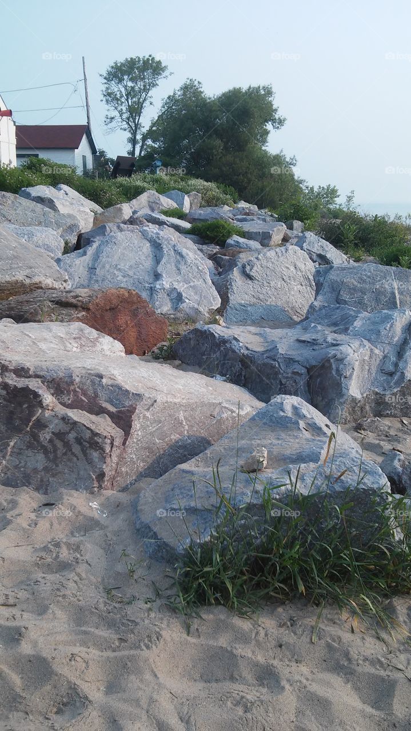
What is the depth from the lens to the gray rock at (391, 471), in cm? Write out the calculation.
Edges: (392, 450), (393, 492)
Physical span across the view ≈ 22.5 cm
Span in pixels = sqrt((393 - 392)^2 + (492 - 450)^2) = 42 px
Focal length ≈ 560 px
Depth = focal length * physical span / span in pixels = 560 * 22.5 / 42 = 300.0 cm
